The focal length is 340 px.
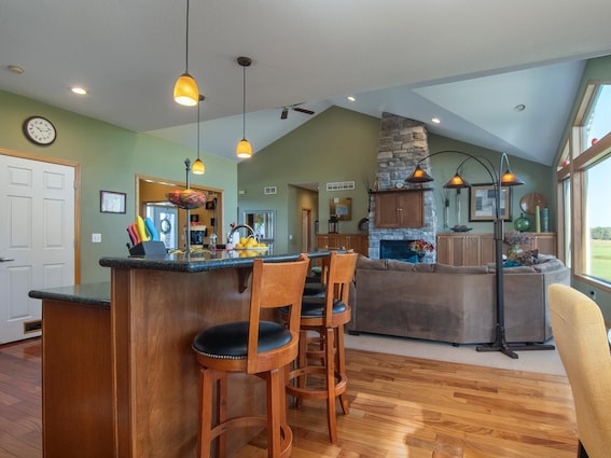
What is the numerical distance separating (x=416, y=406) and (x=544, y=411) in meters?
0.79

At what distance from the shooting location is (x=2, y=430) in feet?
6.53

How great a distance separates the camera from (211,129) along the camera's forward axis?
6092 mm

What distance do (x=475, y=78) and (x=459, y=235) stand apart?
3.31 metres

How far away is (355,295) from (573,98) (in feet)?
15.5

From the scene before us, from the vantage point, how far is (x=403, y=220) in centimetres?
744

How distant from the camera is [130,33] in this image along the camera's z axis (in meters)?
2.52

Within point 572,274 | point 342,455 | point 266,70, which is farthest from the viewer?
point 572,274

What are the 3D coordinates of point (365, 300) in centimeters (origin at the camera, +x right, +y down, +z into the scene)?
(66, 78, 372)

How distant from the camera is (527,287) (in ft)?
10.9

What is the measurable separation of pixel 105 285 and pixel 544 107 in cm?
646

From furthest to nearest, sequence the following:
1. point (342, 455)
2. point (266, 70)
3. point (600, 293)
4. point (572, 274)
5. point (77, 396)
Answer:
point (572, 274), point (600, 293), point (266, 70), point (342, 455), point (77, 396)

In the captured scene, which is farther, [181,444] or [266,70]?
[266,70]

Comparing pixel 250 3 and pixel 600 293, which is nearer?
pixel 250 3

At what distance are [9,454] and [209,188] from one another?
16.3 feet

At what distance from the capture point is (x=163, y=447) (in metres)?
1.39

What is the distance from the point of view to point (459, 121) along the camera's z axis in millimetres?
6173

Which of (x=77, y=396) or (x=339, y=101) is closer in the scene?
(x=77, y=396)

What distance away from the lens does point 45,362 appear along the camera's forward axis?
155 centimetres

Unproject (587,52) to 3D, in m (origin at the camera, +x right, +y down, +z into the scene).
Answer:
(2.33, -1.46, 2.77)

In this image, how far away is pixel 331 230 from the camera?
894 cm

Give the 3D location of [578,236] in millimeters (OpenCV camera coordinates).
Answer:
(4252, 116, 5253)

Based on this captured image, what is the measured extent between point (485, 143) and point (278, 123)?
15.7ft
